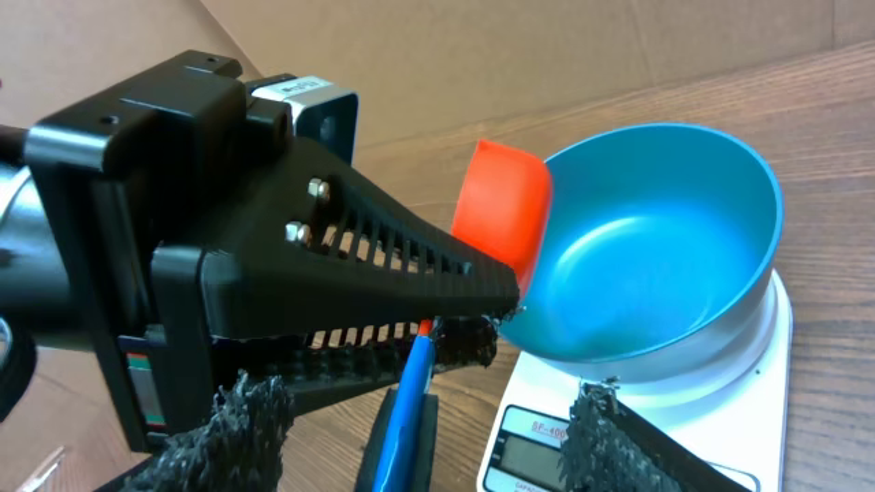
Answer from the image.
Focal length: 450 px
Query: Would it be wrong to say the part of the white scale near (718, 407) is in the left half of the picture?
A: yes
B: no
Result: A
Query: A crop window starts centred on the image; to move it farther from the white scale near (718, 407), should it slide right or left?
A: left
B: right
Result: A
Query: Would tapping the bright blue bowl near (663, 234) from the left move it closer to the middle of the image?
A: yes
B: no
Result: B
